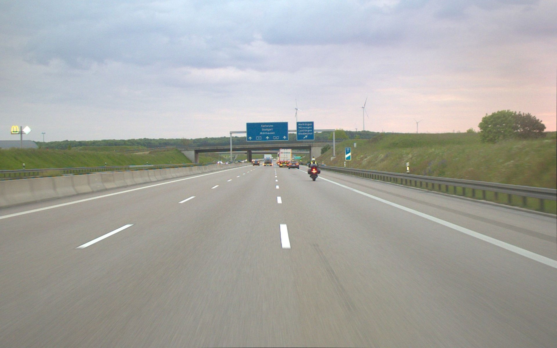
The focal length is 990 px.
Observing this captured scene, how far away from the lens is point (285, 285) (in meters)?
12.0

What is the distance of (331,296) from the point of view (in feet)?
36.6

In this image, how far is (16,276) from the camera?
12.8 meters

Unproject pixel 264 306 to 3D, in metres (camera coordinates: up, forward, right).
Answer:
(-1.41, 10.29, -0.13)

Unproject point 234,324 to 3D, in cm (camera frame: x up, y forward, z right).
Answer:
(-141, 918, -39)

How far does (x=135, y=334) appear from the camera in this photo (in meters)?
8.67

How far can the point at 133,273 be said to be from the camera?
13.2 m

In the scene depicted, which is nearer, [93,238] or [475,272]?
[475,272]

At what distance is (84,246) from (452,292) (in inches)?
301

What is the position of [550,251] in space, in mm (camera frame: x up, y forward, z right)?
(-1362, 16829, 4639)

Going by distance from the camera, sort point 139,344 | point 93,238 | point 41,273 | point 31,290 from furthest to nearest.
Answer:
point 93,238, point 41,273, point 31,290, point 139,344

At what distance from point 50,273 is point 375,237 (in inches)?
315

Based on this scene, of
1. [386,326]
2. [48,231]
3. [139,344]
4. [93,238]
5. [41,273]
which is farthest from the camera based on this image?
[48,231]

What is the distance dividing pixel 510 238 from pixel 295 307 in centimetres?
1018

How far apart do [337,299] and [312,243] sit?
276 inches

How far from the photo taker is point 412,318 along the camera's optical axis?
9593mm

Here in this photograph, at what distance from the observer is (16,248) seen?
54.8 feet

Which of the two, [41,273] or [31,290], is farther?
[41,273]

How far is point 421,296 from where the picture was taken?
1120 centimetres

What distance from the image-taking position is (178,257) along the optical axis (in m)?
15.4

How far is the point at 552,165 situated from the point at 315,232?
882 inches

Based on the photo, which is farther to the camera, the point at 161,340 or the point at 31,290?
the point at 31,290

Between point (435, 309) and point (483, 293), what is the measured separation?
58.8 inches
